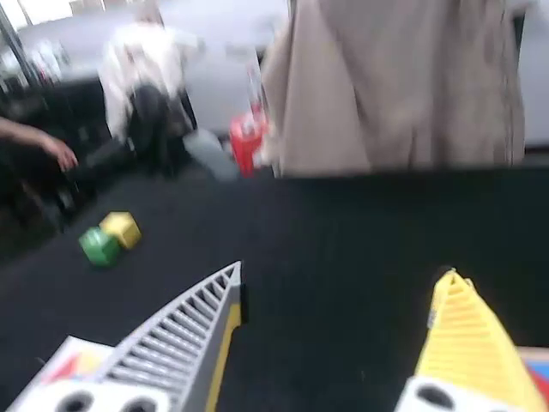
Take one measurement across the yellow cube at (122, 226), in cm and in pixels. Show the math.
Real size ≈ 4.2 cm
Edge pixels: (115, 236), (132, 215)
Size in the image = √((132 − 115)² + (236 − 215)²) = 27 px
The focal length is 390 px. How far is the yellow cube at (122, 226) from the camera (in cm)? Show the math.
Depth = focal length × real size ÷ size in the image = 390 × 4.2 ÷ 27 = 60.7 cm
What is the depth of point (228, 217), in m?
0.562
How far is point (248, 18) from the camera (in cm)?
172.2
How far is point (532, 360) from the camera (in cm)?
27.8
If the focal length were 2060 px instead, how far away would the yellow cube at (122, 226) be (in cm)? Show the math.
Depth = focal length × real size ÷ size in the image = 2060 × 4.2 ÷ 27 = 320.4 cm
